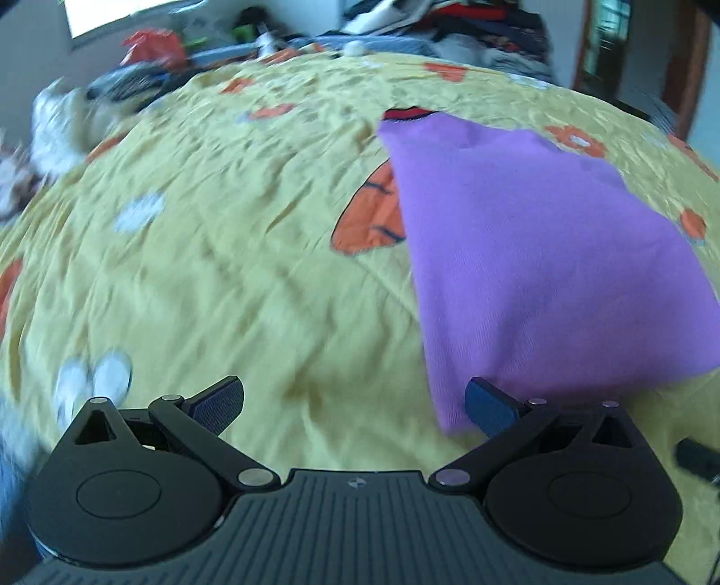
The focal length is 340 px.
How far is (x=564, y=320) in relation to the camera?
16.0 centimetres

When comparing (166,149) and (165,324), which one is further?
(166,149)

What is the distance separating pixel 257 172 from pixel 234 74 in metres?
0.496

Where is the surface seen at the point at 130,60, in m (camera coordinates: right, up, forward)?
(-0.951, 1.023, 0.894)

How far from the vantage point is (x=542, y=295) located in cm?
16.9

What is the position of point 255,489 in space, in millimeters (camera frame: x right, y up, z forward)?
(-20, -37, 57)

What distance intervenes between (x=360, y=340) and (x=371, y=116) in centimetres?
31.6

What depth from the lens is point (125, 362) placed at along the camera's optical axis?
7.16 inches

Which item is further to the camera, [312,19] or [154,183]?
[312,19]

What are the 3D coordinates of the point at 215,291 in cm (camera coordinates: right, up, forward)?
(-9.4, 0.7, 21.3)

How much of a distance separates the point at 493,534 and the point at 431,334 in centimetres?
12.9

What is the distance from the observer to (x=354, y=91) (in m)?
0.439

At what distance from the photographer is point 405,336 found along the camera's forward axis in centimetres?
18.6

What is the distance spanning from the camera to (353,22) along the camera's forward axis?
1.644m

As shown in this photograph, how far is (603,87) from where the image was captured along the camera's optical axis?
2427mm

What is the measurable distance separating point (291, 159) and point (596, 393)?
0.320 metres

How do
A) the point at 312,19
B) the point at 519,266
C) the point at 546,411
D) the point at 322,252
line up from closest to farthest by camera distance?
the point at 546,411 → the point at 519,266 → the point at 322,252 → the point at 312,19

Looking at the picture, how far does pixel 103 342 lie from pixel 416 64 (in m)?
0.730

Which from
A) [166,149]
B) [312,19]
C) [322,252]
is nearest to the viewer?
[322,252]

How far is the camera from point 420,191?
0.757ft

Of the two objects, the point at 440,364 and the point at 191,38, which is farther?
the point at 191,38

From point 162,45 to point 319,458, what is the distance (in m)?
1.676

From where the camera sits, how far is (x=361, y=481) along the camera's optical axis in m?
0.061
